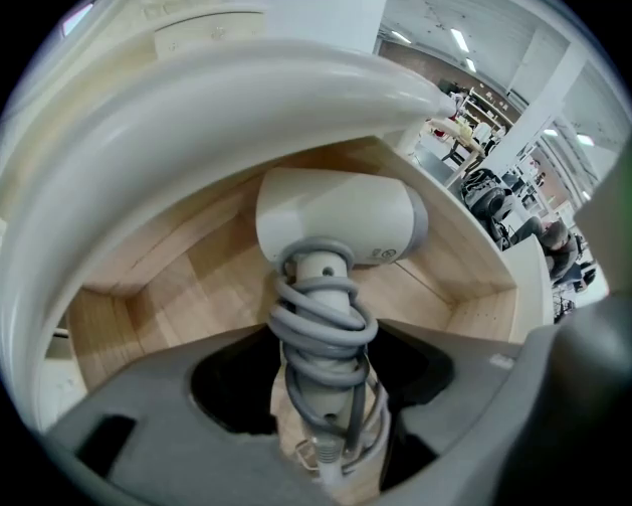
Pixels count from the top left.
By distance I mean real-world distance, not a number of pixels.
Query: Measure the straight-line distance from pixel (324,353) to pixel (329,338).
Result: Roughly 0.4 inches
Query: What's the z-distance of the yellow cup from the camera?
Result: Not found
